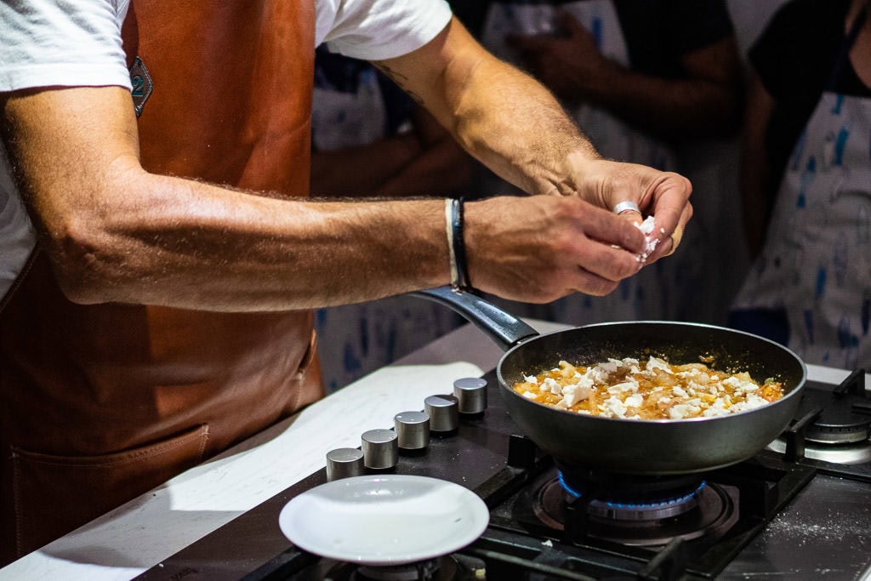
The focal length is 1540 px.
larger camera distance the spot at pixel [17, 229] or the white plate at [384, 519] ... spot at pixel [17, 229]
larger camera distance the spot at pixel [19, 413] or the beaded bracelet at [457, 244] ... spot at pixel [19, 413]
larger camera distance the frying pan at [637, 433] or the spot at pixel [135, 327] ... spot at pixel [135, 327]
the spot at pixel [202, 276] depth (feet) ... 4.2
